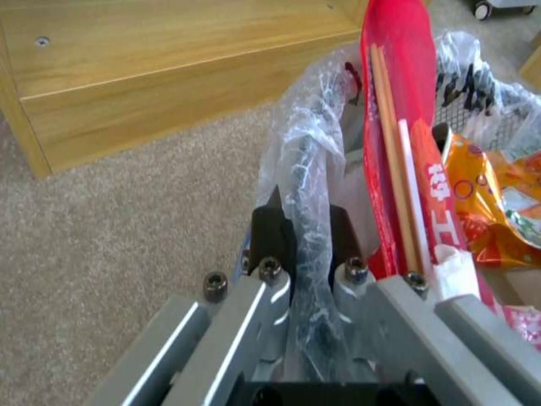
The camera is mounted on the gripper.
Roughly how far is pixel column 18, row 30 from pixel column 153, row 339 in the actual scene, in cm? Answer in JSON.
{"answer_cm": 40.9}

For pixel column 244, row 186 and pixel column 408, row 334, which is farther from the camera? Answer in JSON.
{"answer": "pixel column 244, row 186"}

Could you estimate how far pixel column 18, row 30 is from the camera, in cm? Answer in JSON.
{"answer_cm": 32.2}

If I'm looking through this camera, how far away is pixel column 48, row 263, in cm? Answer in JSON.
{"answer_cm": 31.1}

